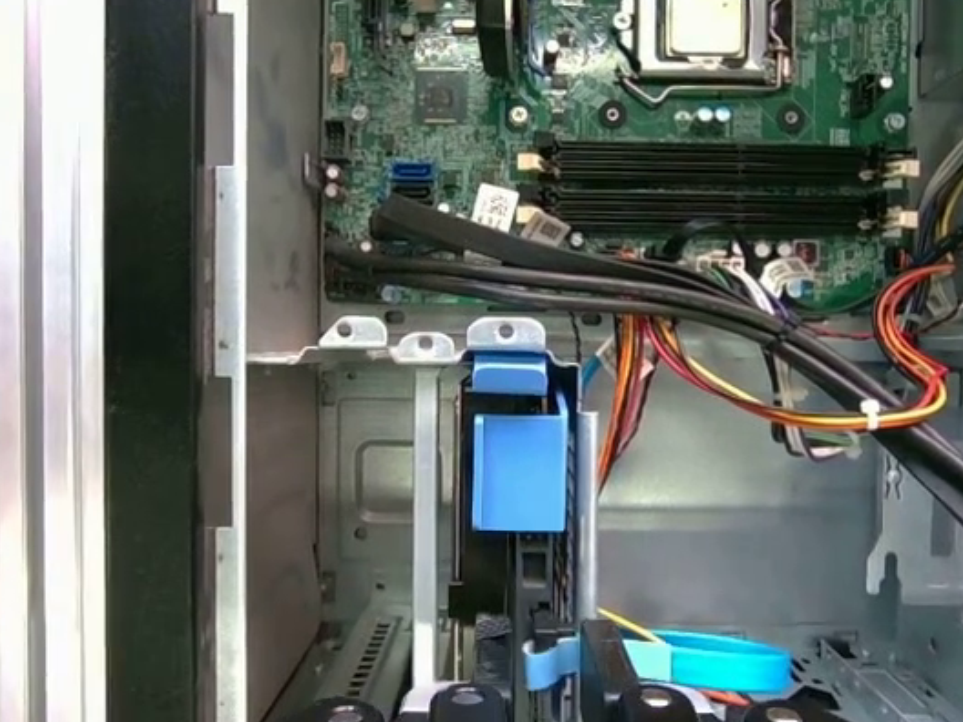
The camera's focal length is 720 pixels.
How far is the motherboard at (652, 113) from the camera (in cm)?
30.3
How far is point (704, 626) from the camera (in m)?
0.321
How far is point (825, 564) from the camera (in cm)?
32.1
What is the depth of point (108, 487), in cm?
14.5
